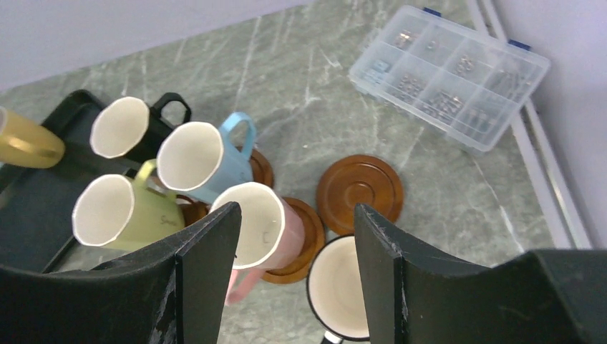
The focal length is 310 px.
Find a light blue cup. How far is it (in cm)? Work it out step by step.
Pixel: (203, 165)
Edges: (157, 172), (251, 152)
Span in pixels = √((251 − 157)² + (172 − 152)²) = 96 px
Real span ≈ 11.6 cm
Depth = focal length × real span ÷ span in pixels = 310 × 11.6 ÷ 96 = 37.5 cm
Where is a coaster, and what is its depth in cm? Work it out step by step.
Pixel: (359, 180)
Edges: (317, 203), (400, 181)
Span in pixels = √((400 − 317)² + (203 − 181)²) = 86 px
Real span ≈ 10.9 cm
Depth = focal length × real span ÷ span in pixels = 310 × 10.9 ÷ 86 = 39.3 cm
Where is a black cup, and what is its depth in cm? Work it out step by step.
Pixel: (132, 129)
Edges: (107, 157), (167, 92)
Span in pixels = √((167 − 107)² + (157 − 92)²) = 88 px
Real span ≈ 10.7 cm
Depth = focal length × real span ÷ span in pixels = 310 × 10.7 ÷ 88 = 37.7 cm
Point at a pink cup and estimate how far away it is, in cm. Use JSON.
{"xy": [258, 197], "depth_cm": 32.9}
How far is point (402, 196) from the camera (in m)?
0.378
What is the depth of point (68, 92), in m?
0.616
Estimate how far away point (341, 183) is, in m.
0.405
